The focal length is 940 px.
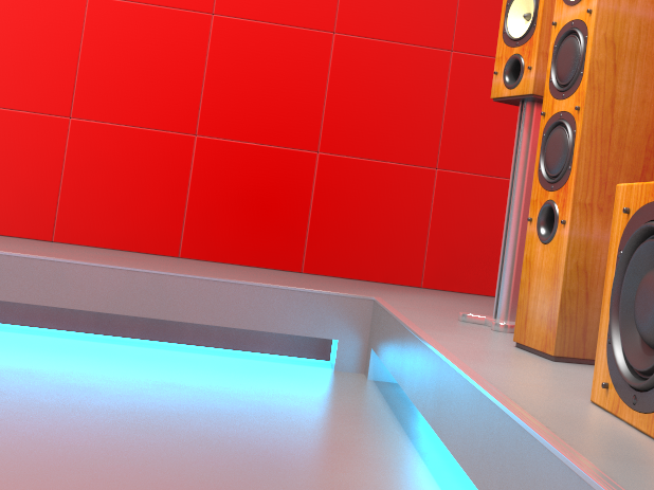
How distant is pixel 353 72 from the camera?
3851 millimetres

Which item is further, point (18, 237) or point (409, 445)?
point (18, 237)

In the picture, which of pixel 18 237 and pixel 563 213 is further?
pixel 18 237

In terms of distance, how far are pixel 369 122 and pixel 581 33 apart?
6.15 feet

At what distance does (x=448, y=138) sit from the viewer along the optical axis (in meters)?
3.88

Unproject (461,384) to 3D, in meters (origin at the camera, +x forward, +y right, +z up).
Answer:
(1.69, 0.24, -0.25)

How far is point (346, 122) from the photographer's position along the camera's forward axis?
386 cm

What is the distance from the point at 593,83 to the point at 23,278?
1.89 meters

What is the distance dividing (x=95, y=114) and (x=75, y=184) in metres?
0.29

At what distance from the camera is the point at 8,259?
3007 millimetres

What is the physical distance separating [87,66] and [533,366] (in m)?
2.54

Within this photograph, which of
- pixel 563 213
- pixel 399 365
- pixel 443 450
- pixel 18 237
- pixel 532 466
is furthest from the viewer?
pixel 18 237

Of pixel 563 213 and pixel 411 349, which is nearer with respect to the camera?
pixel 563 213

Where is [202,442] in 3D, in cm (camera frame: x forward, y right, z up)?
(197, -25, -40)

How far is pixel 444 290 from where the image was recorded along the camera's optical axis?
391 centimetres

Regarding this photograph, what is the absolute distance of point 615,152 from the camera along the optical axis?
201cm

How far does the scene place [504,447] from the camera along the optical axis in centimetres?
137

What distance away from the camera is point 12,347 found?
9.14ft

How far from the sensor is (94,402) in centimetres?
222

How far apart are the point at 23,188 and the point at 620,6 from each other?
2589 millimetres

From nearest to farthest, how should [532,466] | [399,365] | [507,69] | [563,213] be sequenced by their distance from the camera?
[532,466] → [563,213] → [399,365] → [507,69]

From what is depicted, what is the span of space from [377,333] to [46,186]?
1633mm

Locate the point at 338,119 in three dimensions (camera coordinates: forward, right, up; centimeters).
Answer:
(385, 5, 52)
